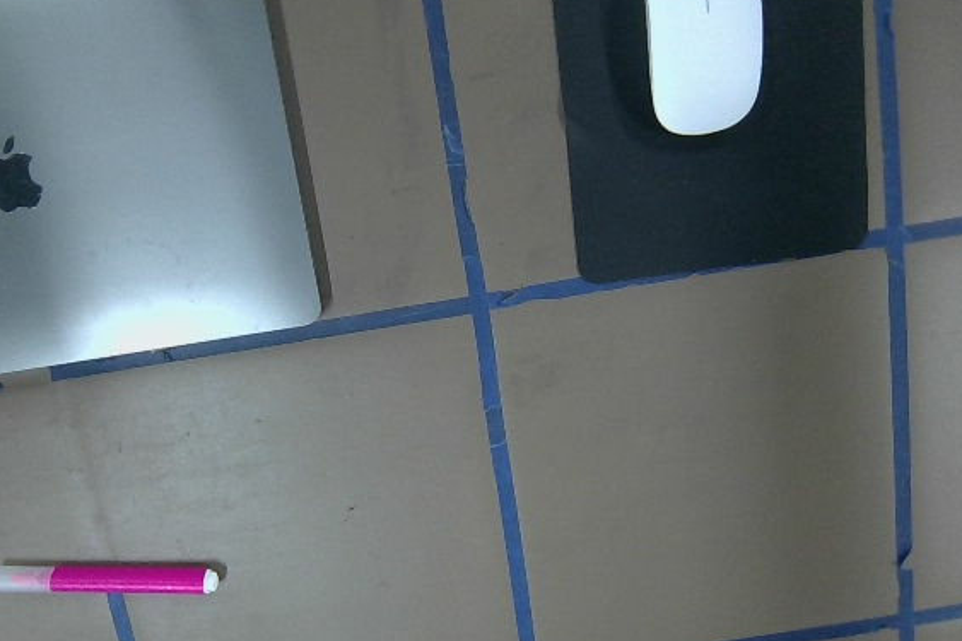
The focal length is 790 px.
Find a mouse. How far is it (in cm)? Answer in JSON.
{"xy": [704, 65], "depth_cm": 40.8}
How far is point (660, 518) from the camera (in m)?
0.482
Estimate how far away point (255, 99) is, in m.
0.421
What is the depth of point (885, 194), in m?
0.442
